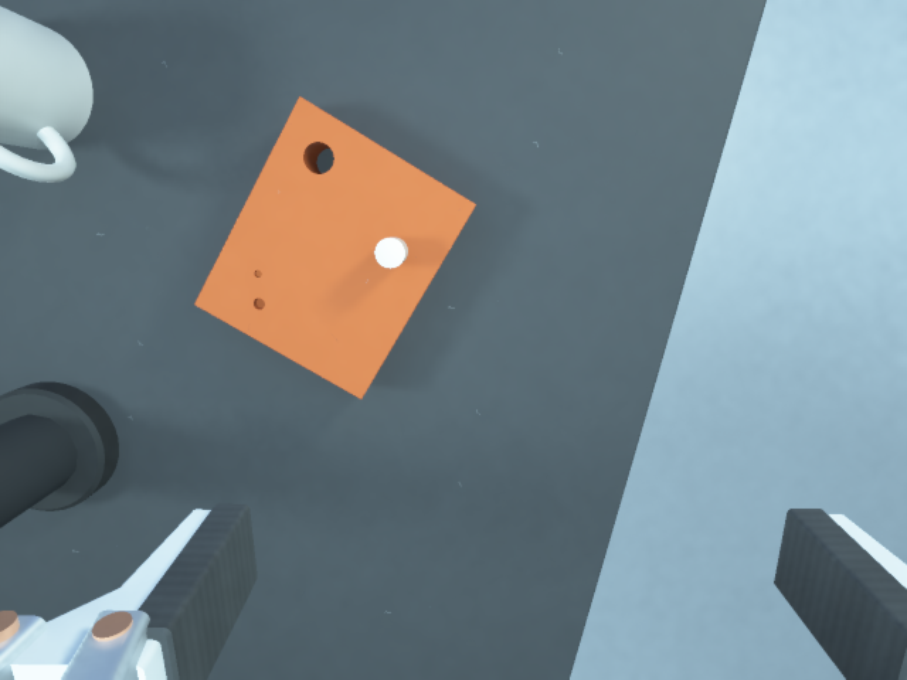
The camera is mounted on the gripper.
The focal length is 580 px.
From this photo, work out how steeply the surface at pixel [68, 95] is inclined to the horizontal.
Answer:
90°.
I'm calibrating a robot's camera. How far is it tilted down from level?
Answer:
78°.
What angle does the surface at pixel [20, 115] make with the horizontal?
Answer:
90°.
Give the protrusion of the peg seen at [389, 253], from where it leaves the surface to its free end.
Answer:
2.0 cm.
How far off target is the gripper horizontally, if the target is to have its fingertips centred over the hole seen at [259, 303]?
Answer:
13.7 cm.
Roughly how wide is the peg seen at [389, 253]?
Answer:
1.7 cm.
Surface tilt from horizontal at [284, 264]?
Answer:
0°.
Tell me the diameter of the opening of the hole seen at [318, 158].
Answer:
1.8 cm.
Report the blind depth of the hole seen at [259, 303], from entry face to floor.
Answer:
0.5 cm.
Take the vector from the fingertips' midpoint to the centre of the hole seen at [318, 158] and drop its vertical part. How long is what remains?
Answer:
13.3 cm.
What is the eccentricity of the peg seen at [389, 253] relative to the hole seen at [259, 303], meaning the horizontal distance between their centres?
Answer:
9.1 cm.
